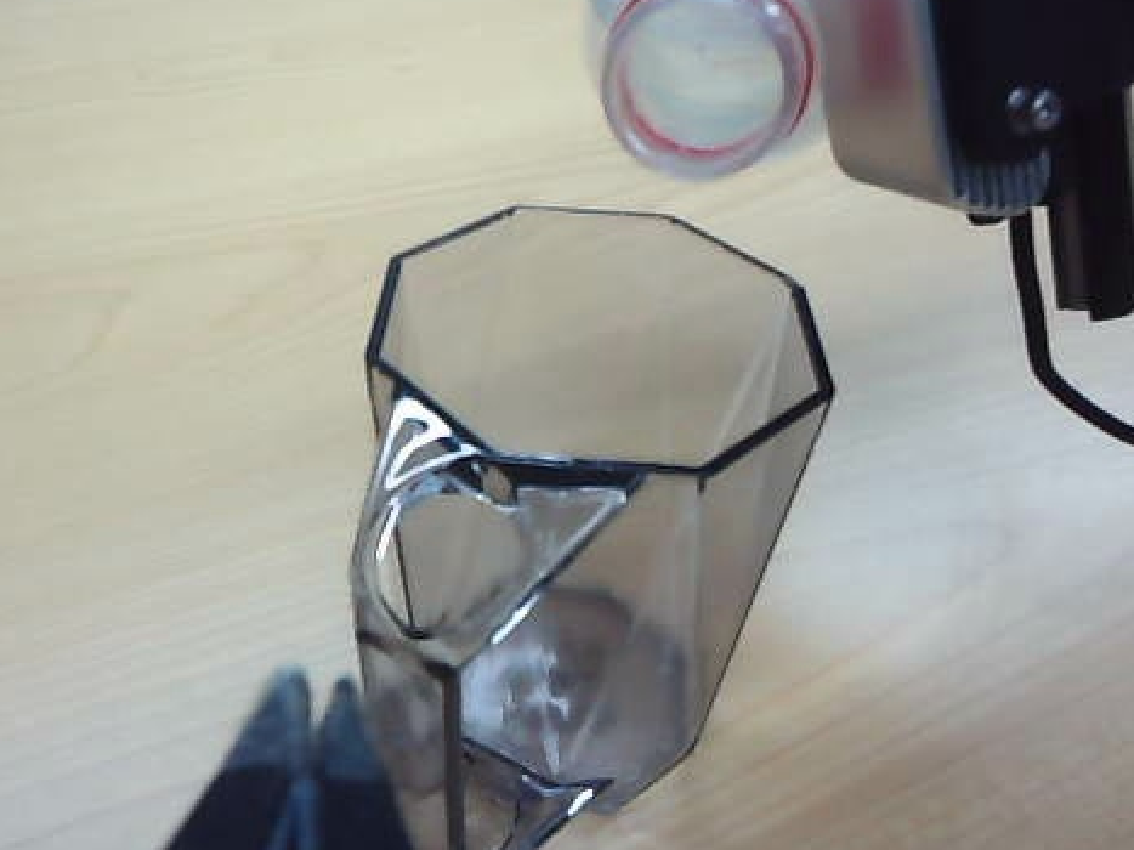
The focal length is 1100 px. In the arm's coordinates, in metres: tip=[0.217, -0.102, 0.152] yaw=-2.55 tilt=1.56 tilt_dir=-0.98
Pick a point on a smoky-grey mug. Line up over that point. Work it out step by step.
Smoky-grey mug: at (598, 496)
Spot straight below the gripper: below the image
Error right in the image ≈ 0.033 m
Error up in the image ≈ 0.060 m
Image right, in the arm's axes = (cos(yaw), sin(yaw)) = (cos(-2.55), sin(-2.55)) = (-0.830, -0.558)
Image up, in the arm's axes = (-sin(yaw), cos(yaw)) = (0.558, -0.830)
Move = error right × image right + error up × image up = 0.033 × (-0.830, -0.558) + 0.060 × (0.558, -0.830) = (0.006, -0.068) m
Target = tip + move = (0.217, -0.102) + (0.006, -0.068) = (0.223, -0.170) m
Distance to move = √(0.006² + (-0.068)²) = 0.068 m
Lined up before moving (within 0.02 m)? 0.068 ≥ 0.02, so no
